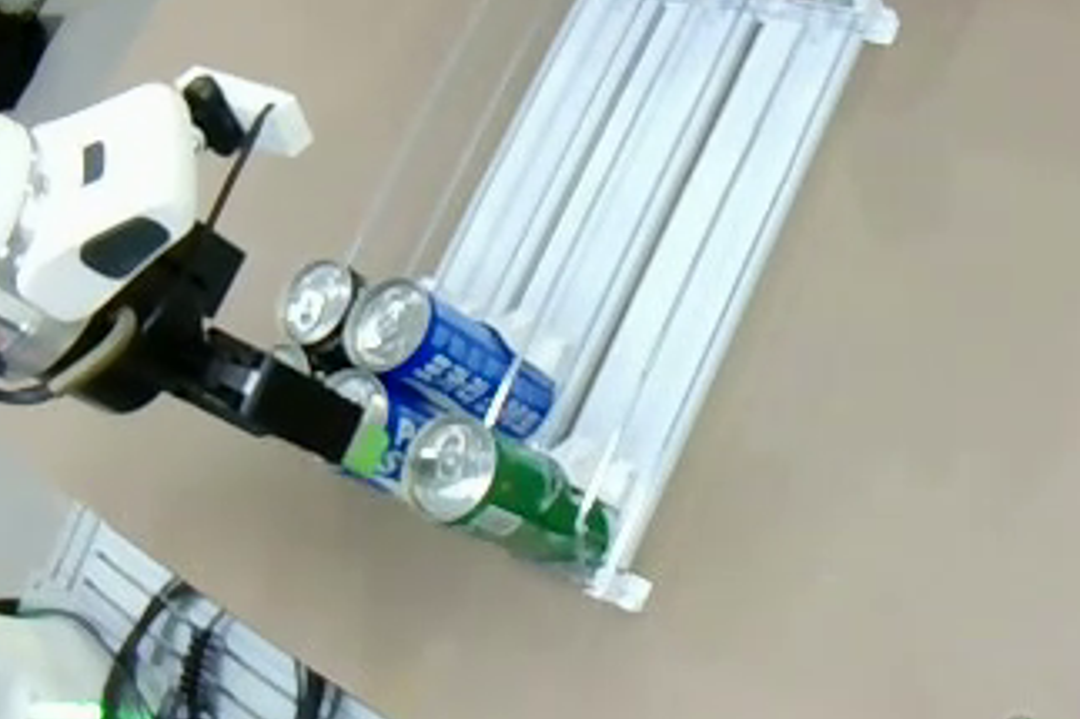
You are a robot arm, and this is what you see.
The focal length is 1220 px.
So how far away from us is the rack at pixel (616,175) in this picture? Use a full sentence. By my estimate, the rack at pixel (616,175) is 74.4 cm from the camera.
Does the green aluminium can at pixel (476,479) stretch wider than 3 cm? yes
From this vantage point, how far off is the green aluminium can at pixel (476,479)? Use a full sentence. The green aluminium can at pixel (476,479) appears at a camera distance of 54.7 cm.
